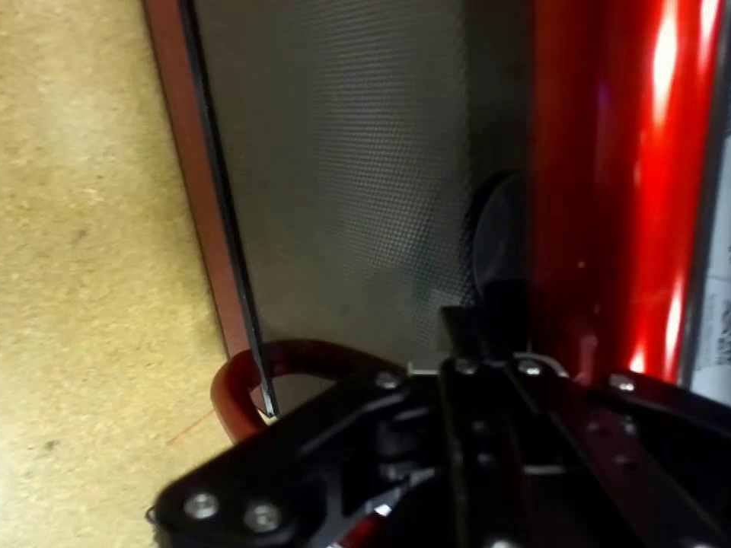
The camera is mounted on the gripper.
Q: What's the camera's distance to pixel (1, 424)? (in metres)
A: 0.310 m
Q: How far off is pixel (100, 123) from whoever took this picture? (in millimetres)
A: 308 mm
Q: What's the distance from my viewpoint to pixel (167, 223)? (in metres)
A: 0.345 m
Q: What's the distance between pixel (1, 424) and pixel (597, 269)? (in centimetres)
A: 32.2 cm
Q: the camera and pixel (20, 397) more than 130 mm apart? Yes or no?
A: yes
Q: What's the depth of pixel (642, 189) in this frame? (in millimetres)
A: 127 mm
